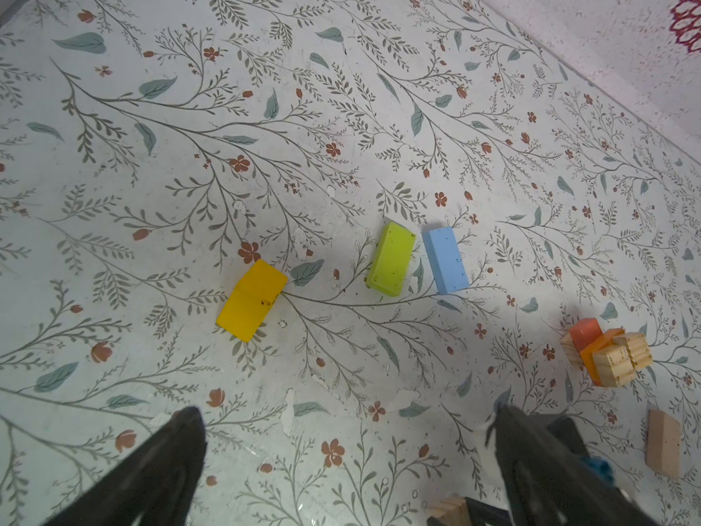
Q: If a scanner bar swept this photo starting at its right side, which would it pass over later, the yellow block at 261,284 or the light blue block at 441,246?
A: the yellow block
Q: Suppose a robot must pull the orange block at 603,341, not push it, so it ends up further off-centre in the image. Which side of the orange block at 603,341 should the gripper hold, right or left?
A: right
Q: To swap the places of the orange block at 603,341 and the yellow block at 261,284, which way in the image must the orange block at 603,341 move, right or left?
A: left
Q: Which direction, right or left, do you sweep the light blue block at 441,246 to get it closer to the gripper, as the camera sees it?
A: left
